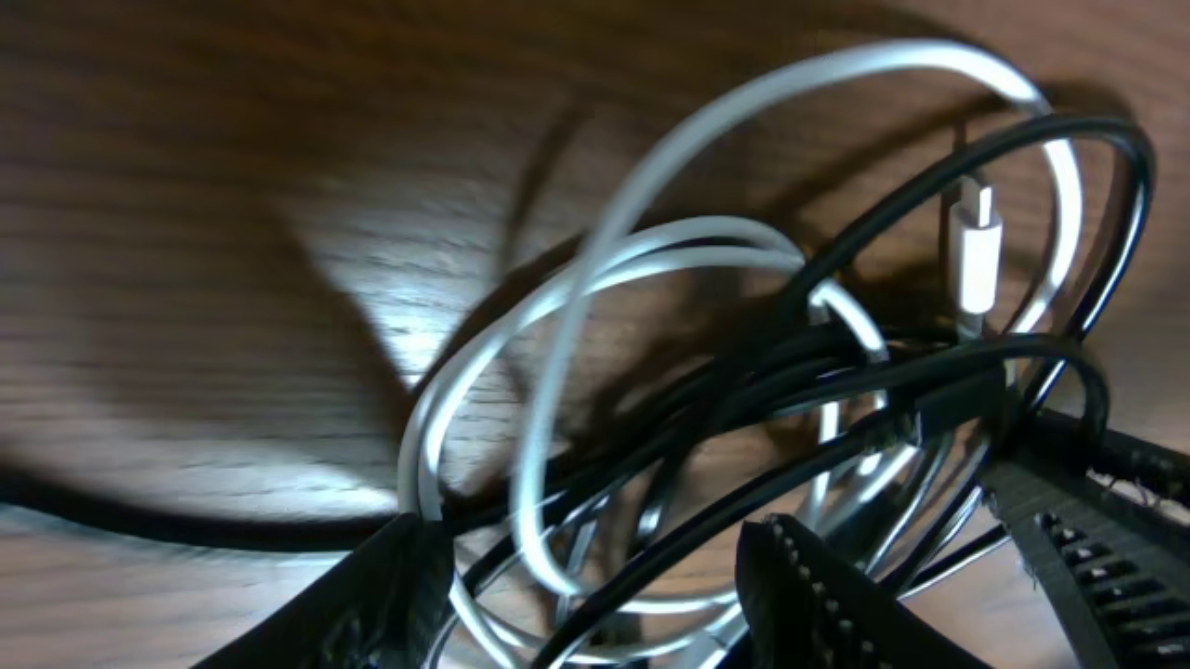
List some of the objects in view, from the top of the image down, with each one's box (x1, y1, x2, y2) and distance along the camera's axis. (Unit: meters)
1. white usb cable: [398, 41, 1082, 667]; 0.083 m
2. black cable: [638, 115, 1155, 543]; 0.102 m
3. black cable: [465, 325, 1108, 593]; 0.105 m
4. black cable: [0, 329, 853, 554]; 0.083 m
5. black cable: [532, 334, 1108, 669]; 0.113 m
6. black plastic connector: [913, 362, 1008, 440]; 0.115 m
7. black cable: [879, 478, 980, 595]; 0.161 m
8. black cable: [900, 524, 1010, 598]; 0.194 m

